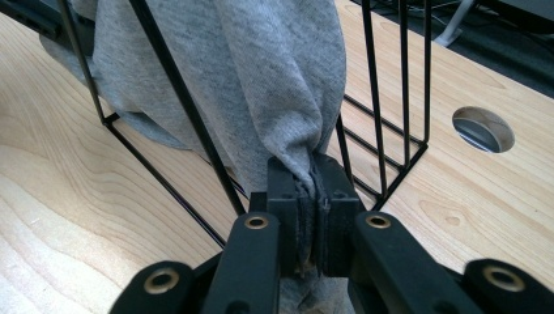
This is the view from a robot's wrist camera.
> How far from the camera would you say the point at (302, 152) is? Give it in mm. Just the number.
95
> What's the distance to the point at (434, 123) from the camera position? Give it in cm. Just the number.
24.3
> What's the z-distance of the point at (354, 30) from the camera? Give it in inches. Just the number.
12.1
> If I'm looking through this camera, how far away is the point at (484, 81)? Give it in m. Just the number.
0.274
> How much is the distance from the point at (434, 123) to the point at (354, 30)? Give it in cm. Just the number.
13.5
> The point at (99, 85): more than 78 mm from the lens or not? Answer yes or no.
yes
